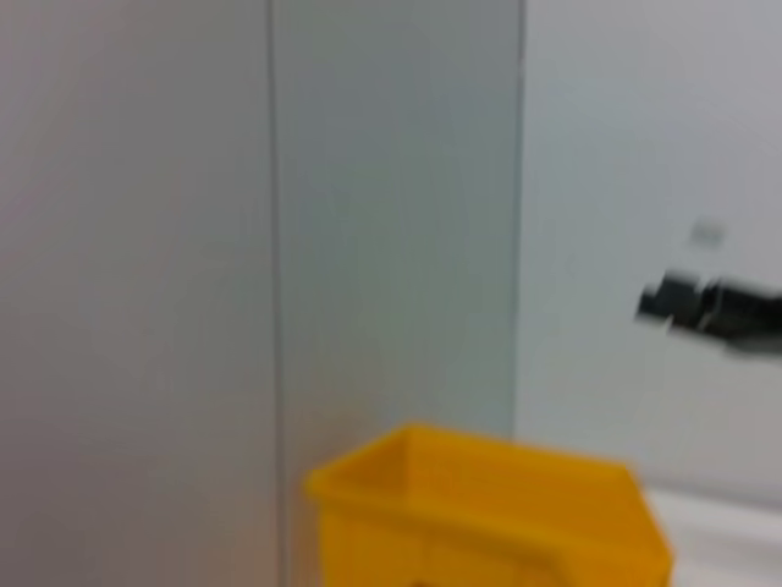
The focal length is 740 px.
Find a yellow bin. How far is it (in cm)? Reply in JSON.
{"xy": [457, 520], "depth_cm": 45.3}
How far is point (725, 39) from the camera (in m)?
0.745
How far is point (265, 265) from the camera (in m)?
0.517
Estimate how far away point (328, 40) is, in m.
0.563
